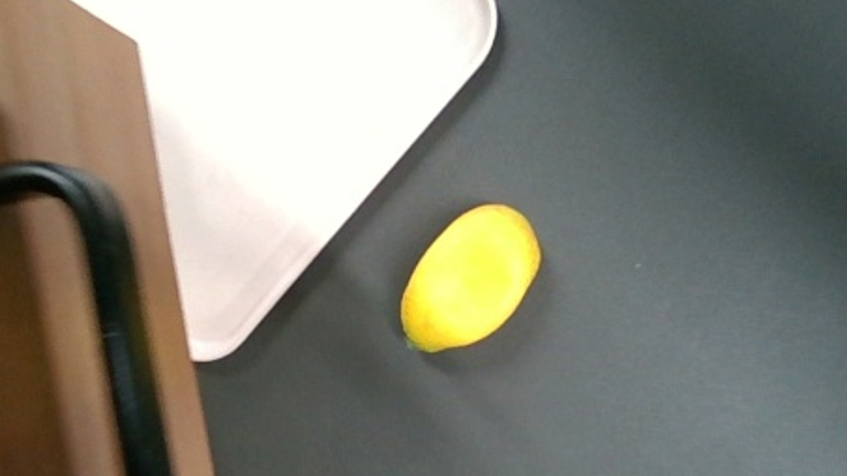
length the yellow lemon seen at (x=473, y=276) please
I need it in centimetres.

8.3 centimeters

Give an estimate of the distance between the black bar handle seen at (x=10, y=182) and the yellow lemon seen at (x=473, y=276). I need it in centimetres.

23.9 centimeters

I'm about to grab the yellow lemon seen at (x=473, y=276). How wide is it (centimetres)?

5.2 centimeters

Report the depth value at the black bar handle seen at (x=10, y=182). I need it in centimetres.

15.8 centimeters

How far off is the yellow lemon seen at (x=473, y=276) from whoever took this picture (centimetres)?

35.6 centimeters

